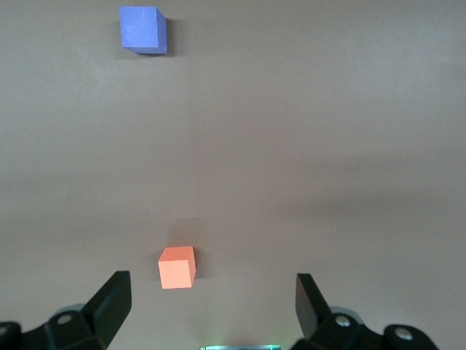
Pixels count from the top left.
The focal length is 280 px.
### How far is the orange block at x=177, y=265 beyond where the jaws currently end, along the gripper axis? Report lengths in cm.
about 38.2 centimeters

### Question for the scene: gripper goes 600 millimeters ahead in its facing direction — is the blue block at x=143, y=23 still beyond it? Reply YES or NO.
NO

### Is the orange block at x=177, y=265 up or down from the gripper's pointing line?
down

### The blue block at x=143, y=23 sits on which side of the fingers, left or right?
left

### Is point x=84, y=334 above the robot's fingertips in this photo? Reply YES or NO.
NO

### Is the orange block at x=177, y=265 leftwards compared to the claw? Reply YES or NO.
YES

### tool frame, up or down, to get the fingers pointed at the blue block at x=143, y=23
up

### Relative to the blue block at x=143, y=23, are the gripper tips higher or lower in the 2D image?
lower

